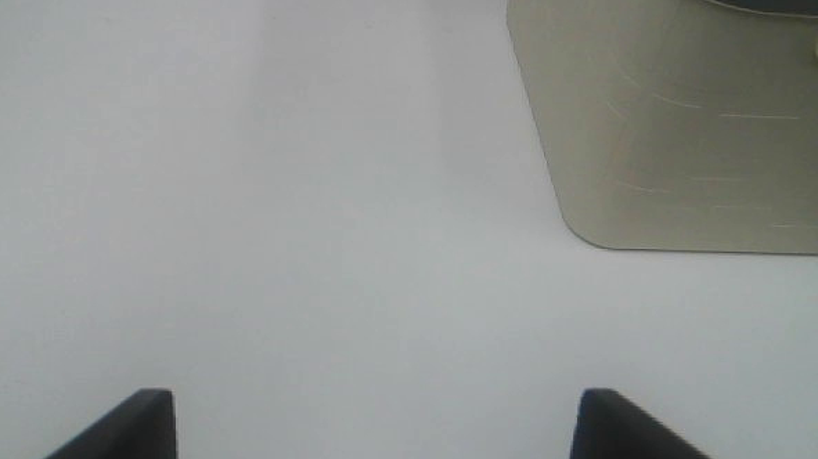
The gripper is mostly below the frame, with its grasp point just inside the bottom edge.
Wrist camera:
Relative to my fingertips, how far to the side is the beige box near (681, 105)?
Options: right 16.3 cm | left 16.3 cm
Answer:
right 16.3 cm
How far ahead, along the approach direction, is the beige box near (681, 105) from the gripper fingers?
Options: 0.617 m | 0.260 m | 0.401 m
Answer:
0.260 m
